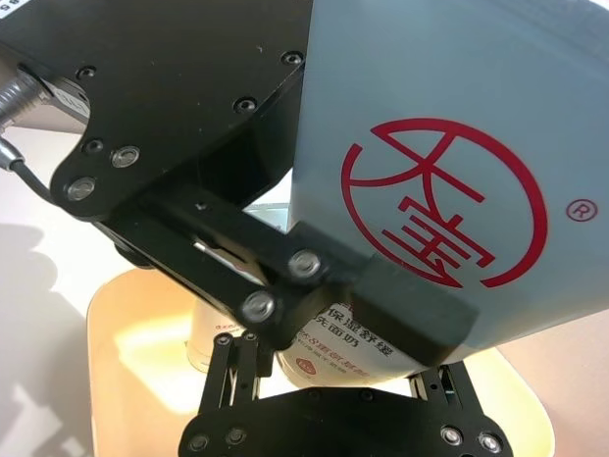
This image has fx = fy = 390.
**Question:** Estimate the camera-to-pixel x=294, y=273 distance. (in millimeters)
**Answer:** Roughly 72 mm

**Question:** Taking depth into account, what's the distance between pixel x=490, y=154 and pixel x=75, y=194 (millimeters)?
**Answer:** Roughly 87 mm

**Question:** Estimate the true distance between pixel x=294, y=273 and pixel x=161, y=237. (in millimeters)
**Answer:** Roughly 38 mm

